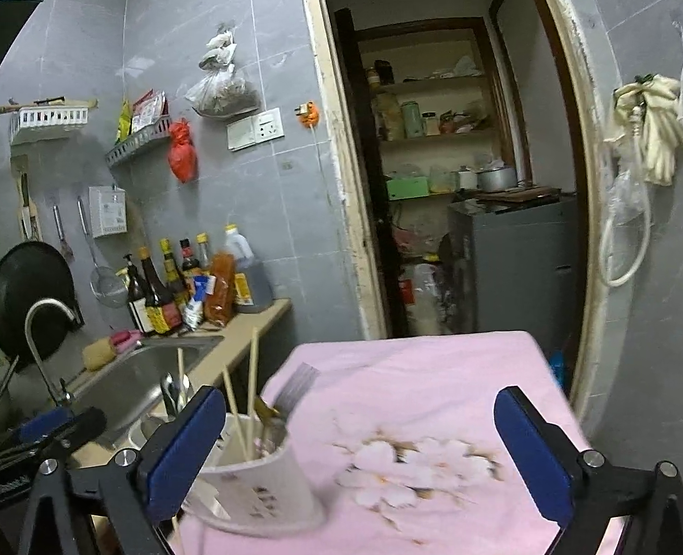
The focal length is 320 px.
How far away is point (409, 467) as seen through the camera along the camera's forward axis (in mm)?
313

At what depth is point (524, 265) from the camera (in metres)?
1.104

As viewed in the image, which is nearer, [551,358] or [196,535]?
[196,535]

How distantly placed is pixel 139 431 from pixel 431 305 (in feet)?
5.522

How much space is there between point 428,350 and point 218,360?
439 millimetres

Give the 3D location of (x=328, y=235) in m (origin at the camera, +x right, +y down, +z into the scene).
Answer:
(-0.036, -0.114, 0.868)

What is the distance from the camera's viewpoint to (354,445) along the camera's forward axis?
0.363 m

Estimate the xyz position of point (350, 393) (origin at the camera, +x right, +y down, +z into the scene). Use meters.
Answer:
(0.013, 0.176, 0.464)

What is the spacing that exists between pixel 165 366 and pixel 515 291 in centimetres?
126.5

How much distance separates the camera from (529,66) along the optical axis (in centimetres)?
115.4

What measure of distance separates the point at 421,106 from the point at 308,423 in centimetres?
206.3

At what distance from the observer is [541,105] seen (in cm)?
118.1

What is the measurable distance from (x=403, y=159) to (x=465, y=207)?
0.858 m

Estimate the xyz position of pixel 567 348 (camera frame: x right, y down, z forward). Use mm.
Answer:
(881, 264, 1001)

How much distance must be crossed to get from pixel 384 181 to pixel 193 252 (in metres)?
1.133

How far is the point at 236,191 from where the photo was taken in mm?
878

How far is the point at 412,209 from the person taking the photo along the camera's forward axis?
204.4 centimetres

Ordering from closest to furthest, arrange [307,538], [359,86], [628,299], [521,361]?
[307,538] → [521,361] → [628,299] → [359,86]

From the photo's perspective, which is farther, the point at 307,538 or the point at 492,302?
the point at 492,302

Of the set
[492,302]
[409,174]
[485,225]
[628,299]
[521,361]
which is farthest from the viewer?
[409,174]

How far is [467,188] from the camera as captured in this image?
1.840 meters

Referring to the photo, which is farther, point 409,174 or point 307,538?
point 409,174

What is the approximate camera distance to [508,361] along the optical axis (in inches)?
18.23
